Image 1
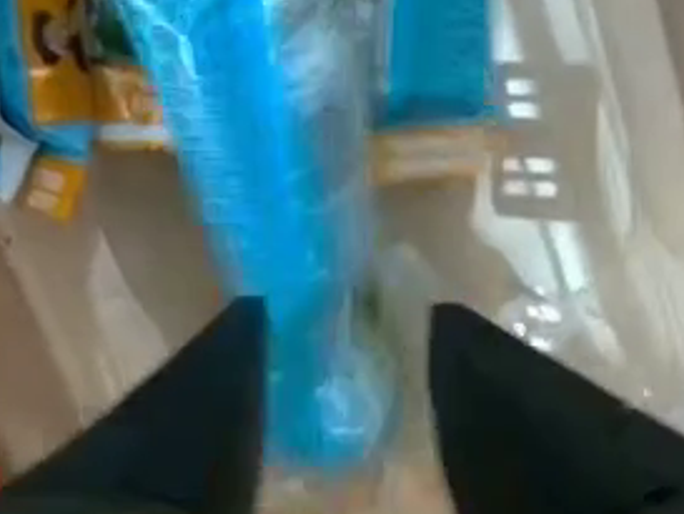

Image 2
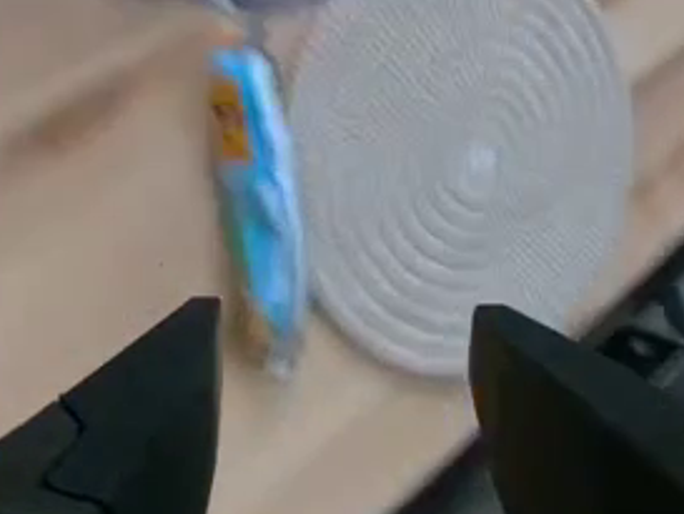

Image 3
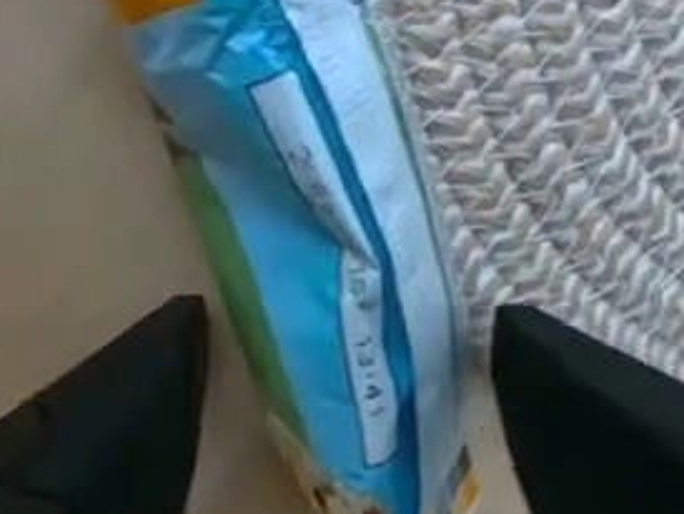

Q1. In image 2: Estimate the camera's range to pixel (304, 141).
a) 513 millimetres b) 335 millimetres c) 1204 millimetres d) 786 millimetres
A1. b

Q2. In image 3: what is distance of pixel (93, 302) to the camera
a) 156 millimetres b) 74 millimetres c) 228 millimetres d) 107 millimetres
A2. d

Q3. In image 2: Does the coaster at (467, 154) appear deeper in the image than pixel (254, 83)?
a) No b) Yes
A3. b

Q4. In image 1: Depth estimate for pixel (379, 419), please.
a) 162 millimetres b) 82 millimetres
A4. a

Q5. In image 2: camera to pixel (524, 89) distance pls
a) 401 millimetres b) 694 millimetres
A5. a

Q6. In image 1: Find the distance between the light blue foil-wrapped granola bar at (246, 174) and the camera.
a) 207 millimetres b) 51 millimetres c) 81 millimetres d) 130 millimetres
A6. d

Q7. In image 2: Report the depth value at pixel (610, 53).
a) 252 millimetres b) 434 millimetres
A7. b

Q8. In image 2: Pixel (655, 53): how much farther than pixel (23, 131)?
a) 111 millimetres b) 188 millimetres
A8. b

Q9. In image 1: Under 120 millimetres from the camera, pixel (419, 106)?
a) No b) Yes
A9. a

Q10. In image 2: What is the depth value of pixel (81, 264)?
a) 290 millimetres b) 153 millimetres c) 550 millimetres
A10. a

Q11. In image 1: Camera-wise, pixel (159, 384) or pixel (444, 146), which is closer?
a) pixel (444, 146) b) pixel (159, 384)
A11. b

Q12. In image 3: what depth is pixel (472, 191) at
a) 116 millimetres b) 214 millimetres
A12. a

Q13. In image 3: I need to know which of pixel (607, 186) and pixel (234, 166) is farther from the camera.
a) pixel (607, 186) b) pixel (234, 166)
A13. a

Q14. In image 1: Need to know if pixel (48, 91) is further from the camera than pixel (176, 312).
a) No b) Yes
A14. a

